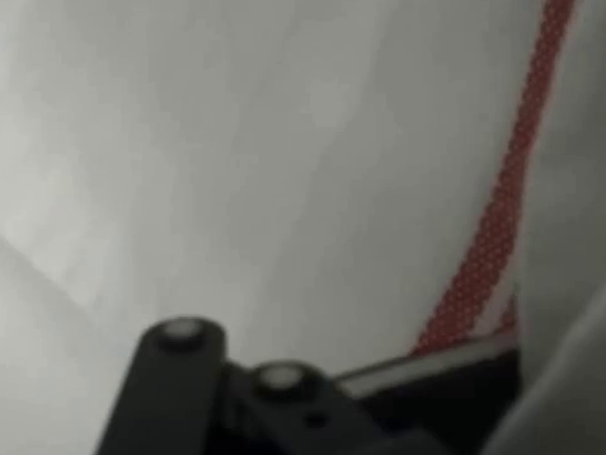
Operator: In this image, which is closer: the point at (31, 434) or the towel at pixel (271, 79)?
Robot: towel at pixel (271, 79)
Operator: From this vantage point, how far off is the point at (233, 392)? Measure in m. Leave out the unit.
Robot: 0.12
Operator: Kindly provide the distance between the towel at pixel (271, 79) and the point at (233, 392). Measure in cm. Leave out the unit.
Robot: 29
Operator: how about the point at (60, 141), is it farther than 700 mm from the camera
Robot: no
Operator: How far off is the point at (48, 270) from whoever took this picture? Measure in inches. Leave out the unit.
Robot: 17
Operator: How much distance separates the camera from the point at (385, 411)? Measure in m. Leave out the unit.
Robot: 0.13
